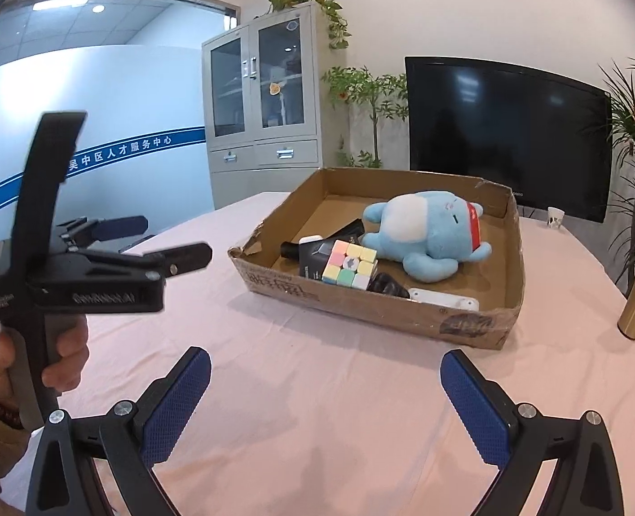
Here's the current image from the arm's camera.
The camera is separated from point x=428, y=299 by 15 inches.
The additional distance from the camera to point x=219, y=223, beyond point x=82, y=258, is 31 inches.
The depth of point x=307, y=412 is 10 inches.
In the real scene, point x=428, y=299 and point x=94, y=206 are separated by 68 inches, point to point.
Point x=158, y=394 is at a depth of 3 inches.
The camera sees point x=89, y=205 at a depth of 47 inches.
